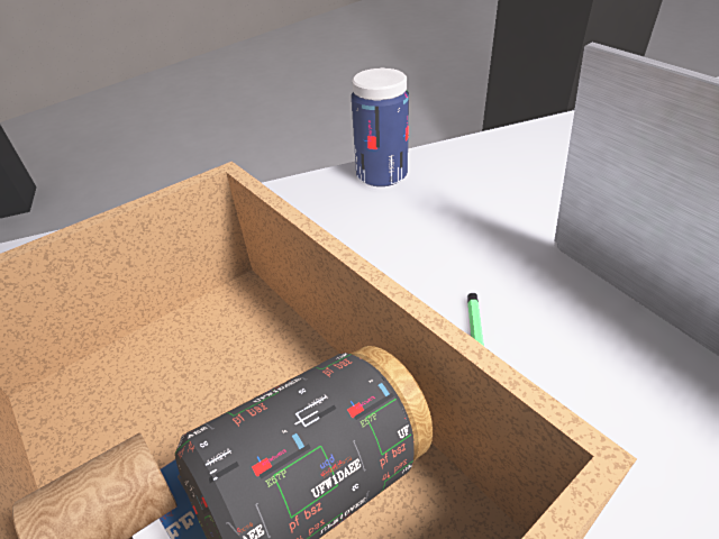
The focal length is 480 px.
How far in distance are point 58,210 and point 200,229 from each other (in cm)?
176.9

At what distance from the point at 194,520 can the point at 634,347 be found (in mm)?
363

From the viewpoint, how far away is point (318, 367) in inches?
11.09

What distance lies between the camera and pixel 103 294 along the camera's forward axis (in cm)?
41.3

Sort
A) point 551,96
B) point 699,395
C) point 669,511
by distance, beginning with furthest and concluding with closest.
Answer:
point 551,96
point 699,395
point 669,511

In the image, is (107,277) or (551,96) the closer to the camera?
(107,277)

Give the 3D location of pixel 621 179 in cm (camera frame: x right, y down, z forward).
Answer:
(21.5, -7.4, 39.6)

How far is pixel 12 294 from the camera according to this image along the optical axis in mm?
364

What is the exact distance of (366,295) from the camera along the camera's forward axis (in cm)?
32.4

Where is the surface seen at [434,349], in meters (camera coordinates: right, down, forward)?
(0.044, 0.048, 0.287)

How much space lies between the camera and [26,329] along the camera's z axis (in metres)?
0.384

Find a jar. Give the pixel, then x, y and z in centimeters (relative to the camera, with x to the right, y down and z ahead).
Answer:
(380, 126), at (2.4, -16.6, 56.0)

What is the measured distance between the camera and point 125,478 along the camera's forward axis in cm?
24.2

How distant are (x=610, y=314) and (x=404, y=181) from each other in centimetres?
29.8

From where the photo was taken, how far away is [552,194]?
23.15 inches

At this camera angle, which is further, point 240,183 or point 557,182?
point 557,182

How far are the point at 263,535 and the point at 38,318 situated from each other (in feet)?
0.935

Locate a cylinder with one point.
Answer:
[98,498]

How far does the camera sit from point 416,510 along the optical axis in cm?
31.7
